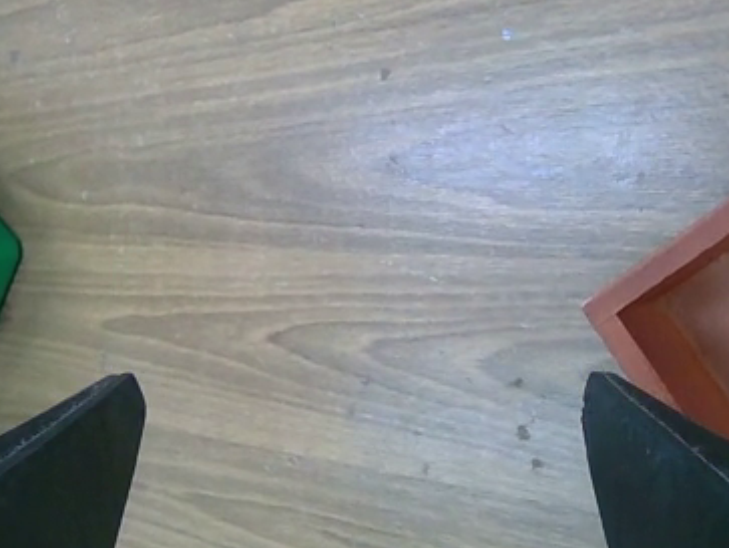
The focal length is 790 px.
Prompt: Which is nearer to us in this shot, the spot at pixel [426, 113] or the spot at pixel [719, 496]? Format: JSON
Response: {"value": "spot at pixel [719, 496]"}

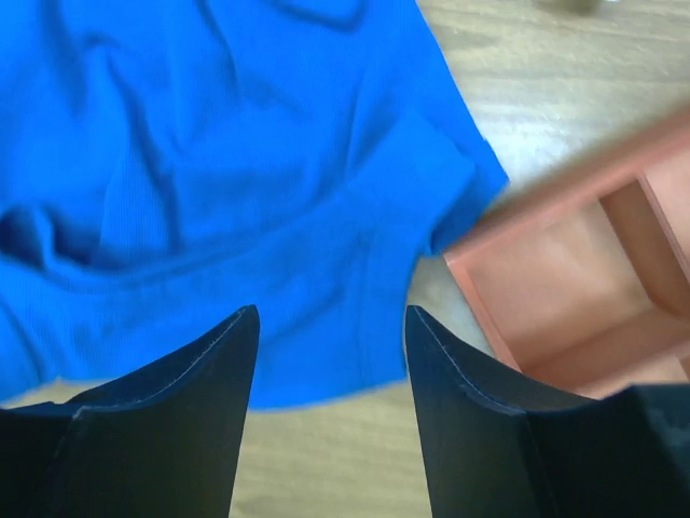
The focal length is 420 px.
Prompt: Which is nearer to us in this shot, the spot at pixel [177, 95] or the spot at pixel [386, 390]? Format: JSON
Response: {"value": "spot at pixel [177, 95]"}

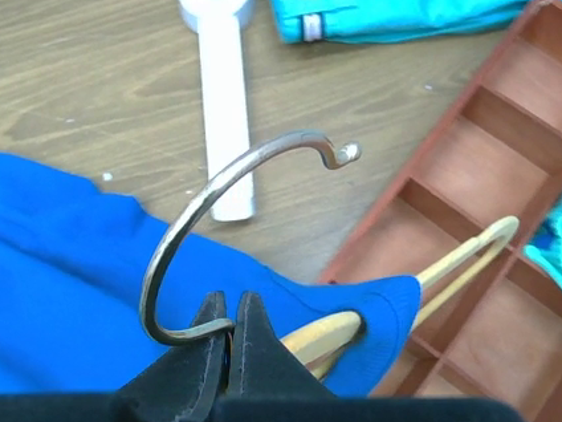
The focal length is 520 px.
Prompt: Which is nearer to us in this shot, the spot at pixel [325, 24] or the spot at pixel [538, 260]? Format: JSON
Response: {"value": "spot at pixel [538, 260]"}

